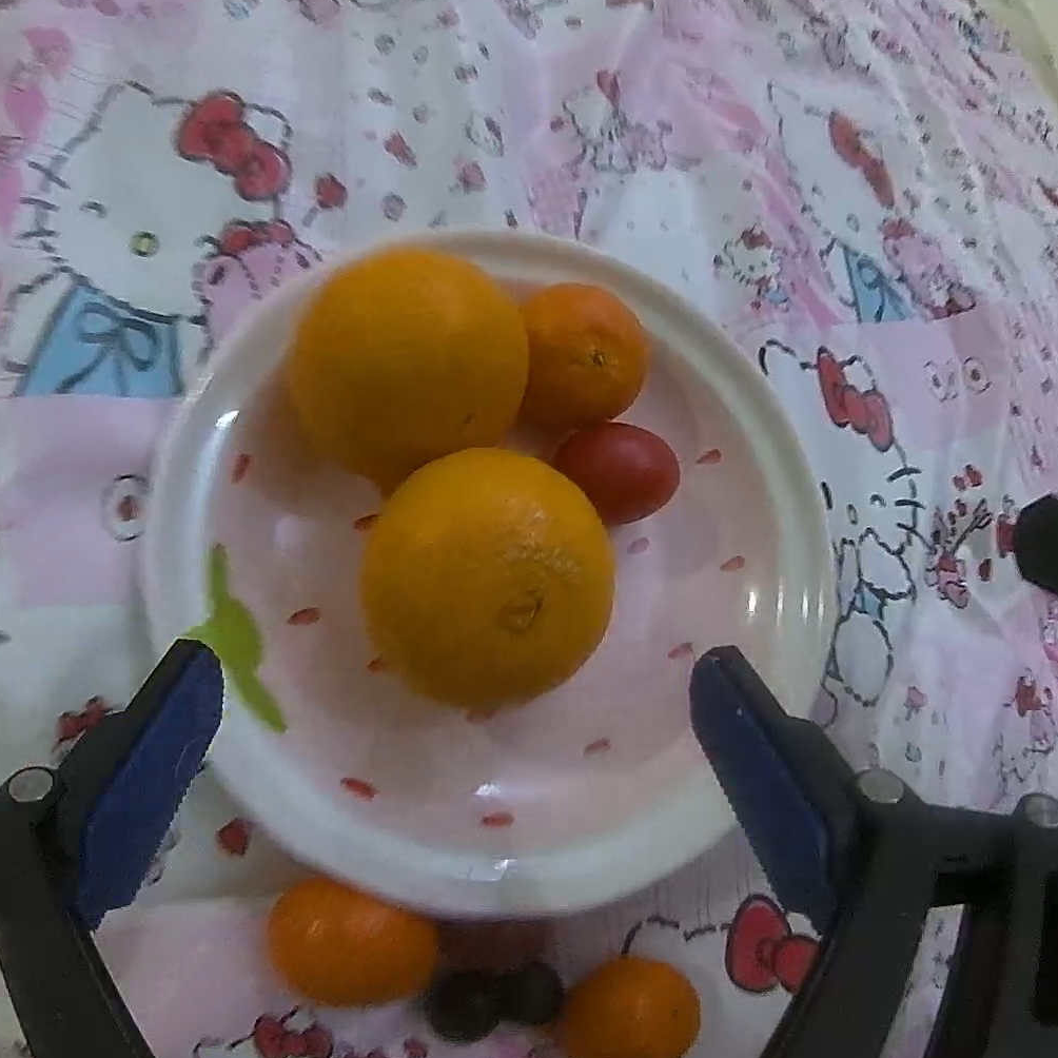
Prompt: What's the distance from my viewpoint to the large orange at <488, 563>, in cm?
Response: 13cm

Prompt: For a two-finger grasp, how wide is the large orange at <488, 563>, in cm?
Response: 6cm

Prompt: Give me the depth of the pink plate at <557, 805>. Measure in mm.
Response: 162mm

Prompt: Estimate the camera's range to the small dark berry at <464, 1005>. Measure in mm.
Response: 138mm

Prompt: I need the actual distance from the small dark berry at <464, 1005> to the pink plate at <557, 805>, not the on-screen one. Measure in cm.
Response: 7cm

